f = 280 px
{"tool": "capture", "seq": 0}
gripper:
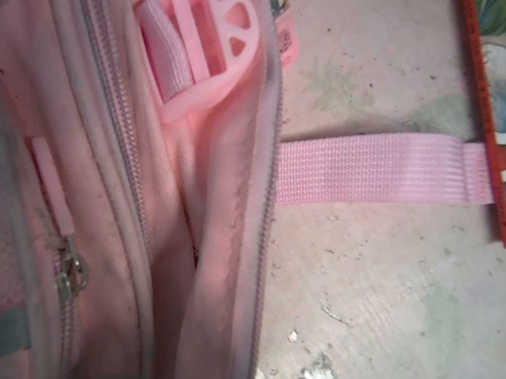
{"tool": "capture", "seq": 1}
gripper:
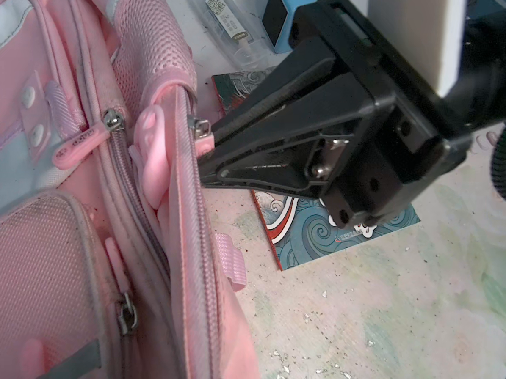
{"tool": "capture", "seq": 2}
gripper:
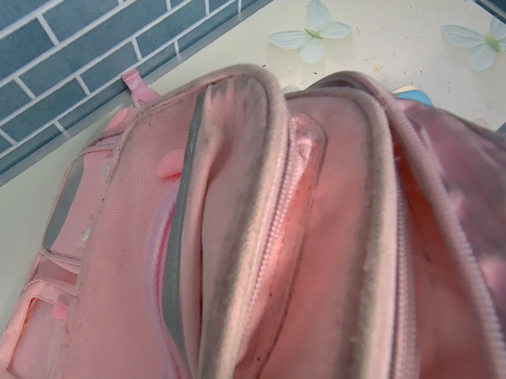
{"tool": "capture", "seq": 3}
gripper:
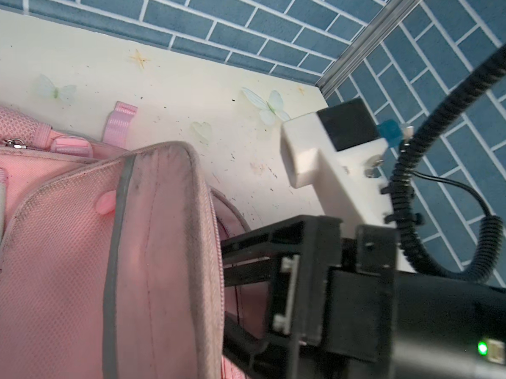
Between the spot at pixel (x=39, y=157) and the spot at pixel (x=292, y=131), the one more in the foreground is the spot at pixel (x=292, y=131).
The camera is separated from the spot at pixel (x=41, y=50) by 33 cm.
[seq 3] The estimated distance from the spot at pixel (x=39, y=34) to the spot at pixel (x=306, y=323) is 43 cm.
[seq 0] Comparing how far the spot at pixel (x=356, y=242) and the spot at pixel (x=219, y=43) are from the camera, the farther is the spot at pixel (x=356, y=242).
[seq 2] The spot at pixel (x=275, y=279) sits 9 cm from the camera.
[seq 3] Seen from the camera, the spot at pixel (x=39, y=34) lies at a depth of 34 cm.
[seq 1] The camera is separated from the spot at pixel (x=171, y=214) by 9 cm.
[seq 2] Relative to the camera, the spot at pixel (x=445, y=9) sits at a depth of 51 cm.
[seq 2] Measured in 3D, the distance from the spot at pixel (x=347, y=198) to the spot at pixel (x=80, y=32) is 40 cm.
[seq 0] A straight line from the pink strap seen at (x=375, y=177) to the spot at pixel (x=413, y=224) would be 3 cm long.
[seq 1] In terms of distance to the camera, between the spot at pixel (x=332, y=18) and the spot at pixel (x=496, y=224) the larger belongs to the spot at pixel (x=496, y=224).
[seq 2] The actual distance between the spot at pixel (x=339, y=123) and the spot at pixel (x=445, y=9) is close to 52 cm.
